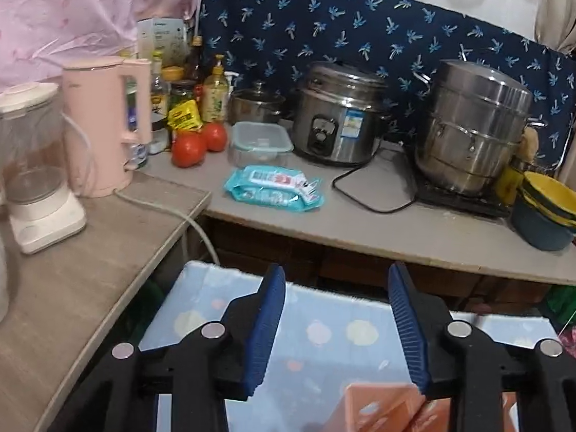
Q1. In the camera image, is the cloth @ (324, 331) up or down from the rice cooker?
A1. down

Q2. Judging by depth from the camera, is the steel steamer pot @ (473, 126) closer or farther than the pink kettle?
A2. farther

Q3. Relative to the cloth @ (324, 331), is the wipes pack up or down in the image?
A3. up

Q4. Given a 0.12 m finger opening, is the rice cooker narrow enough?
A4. No

